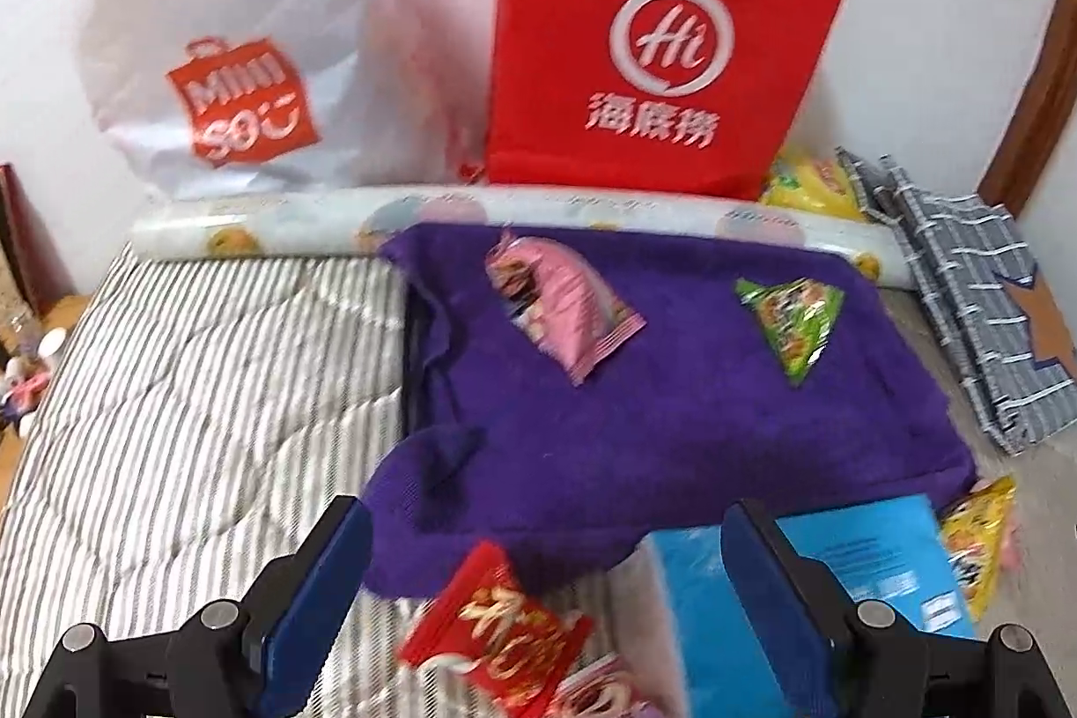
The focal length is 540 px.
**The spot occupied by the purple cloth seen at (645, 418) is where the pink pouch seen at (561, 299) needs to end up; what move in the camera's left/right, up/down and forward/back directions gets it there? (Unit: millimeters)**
45 millimeters to the right; 63 millimeters down; 10 millimeters forward

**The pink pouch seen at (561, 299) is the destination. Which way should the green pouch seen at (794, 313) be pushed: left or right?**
left

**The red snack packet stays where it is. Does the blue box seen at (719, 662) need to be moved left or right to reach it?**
left

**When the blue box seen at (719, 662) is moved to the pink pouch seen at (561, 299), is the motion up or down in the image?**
up

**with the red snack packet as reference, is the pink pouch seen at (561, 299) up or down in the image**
up

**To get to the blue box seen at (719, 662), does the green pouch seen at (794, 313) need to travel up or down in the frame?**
down

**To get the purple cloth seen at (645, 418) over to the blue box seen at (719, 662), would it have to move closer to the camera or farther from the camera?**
closer

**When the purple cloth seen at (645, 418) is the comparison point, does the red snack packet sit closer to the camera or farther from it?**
closer

